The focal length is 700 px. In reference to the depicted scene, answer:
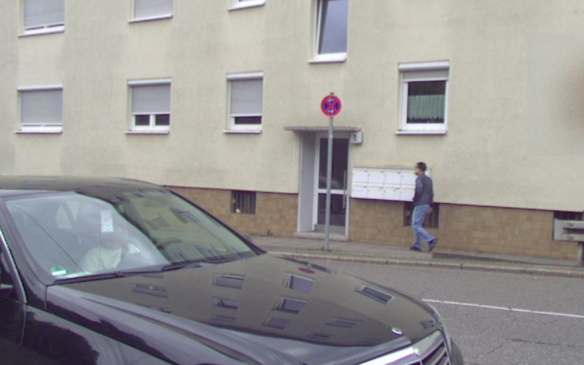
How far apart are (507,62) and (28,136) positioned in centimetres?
1448

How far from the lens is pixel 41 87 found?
20700 mm

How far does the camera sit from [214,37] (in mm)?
17019

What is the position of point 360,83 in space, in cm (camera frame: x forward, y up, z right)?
(1479, 205, 144)

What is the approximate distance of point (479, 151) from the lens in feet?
43.9

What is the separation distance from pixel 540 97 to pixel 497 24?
158 cm

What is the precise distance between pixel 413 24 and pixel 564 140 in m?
3.70

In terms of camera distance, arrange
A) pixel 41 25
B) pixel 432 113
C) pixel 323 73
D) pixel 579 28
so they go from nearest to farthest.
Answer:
pixel 579 28, pixel 432 113, pixel 323 73, pixel 41 25

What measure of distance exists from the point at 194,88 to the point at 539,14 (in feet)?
27.3

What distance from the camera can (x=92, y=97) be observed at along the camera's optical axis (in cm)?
1948

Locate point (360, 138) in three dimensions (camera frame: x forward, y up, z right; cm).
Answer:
(1471, 90, 142)

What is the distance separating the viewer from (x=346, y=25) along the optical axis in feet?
48.7

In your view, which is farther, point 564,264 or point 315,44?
point 315,44

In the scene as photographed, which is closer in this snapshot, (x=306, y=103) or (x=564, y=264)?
(x=564, y=264)

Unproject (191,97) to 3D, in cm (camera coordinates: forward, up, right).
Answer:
(1743, 208, -254)

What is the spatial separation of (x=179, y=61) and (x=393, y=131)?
6.27m

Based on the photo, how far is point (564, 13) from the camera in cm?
1251

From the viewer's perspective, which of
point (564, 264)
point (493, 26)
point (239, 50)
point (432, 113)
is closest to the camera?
point (564, 264)

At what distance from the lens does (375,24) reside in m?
14.6

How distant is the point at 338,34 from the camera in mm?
17699

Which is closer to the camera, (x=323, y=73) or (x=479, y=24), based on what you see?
(x=479, y=24)

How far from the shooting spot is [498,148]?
13.2 metres

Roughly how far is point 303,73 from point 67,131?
8.13m
